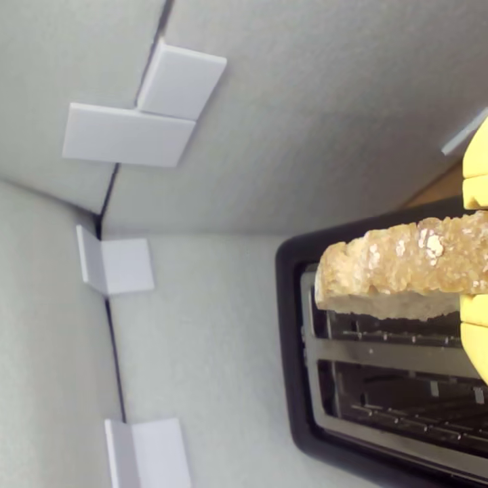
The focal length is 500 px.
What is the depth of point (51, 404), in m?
0.440
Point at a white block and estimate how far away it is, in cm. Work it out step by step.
Pixel: (114, 134)
Opposite edges: (67, 129), (186, 144)
Size in the image = √((186 − 67)² + (144 − 129)²) = 120 px
True size ≈ 12.0 cm
Depth = focal length × true size / size in the image = 500 × 12.0 / 120 = 50.0 cm
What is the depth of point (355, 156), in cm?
58.8
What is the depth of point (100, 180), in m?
0.556
